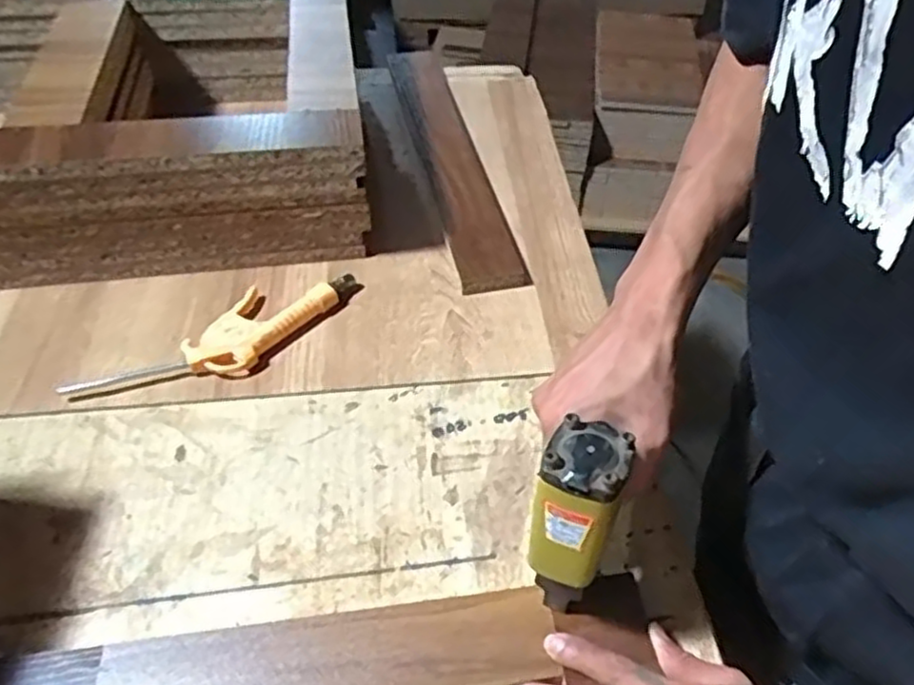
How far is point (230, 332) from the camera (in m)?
0.606
